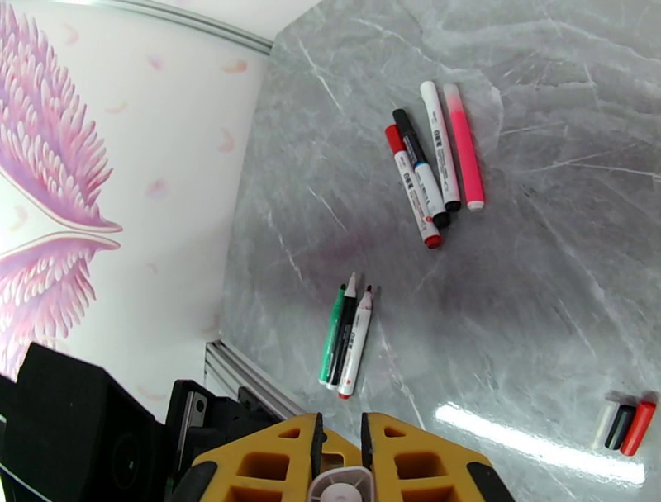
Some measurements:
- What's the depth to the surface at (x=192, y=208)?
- About 700 mm.
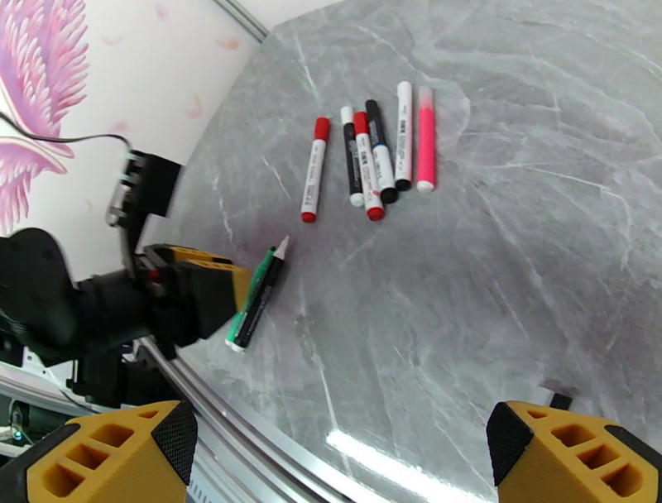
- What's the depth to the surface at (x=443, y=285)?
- About 272 mm.
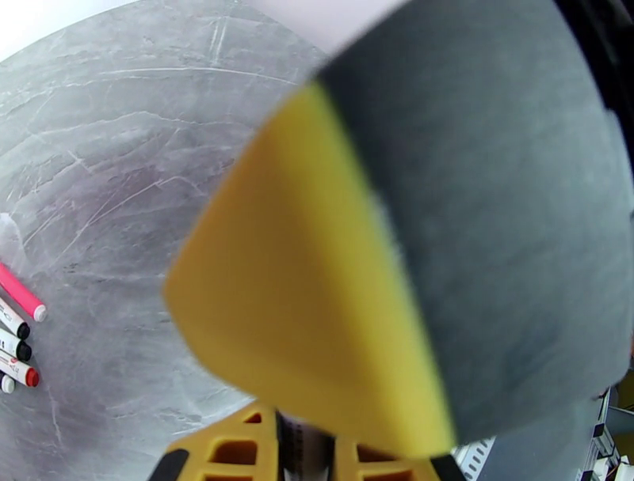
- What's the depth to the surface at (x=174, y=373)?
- About 223 mm.
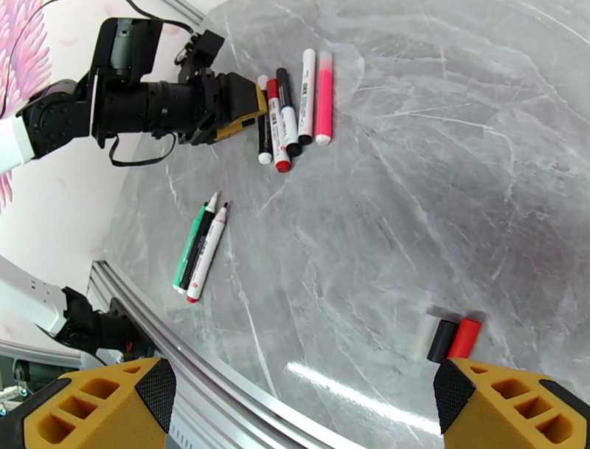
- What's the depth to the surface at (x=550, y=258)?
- About 171 mm.
